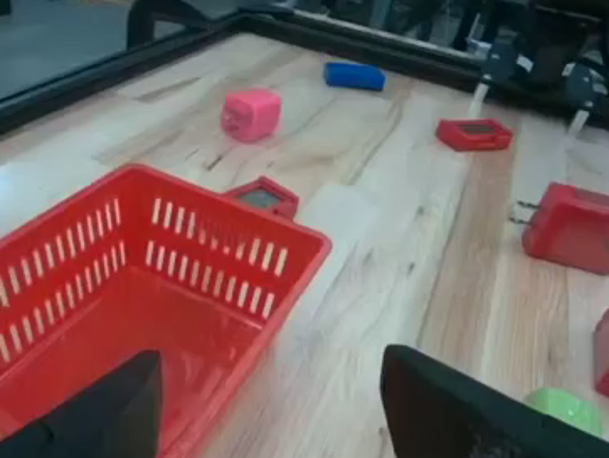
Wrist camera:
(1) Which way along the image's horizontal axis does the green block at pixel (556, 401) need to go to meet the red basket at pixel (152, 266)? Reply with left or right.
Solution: left
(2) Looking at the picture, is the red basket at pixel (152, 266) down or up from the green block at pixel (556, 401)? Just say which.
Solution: up
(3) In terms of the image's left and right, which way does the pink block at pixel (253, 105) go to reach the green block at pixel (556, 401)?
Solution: right
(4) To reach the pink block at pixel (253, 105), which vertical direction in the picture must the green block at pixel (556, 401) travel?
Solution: up
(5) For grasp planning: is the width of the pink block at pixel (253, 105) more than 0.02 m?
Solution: yes
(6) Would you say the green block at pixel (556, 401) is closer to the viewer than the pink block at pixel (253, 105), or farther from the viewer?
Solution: closer
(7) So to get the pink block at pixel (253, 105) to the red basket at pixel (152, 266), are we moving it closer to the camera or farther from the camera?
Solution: closer
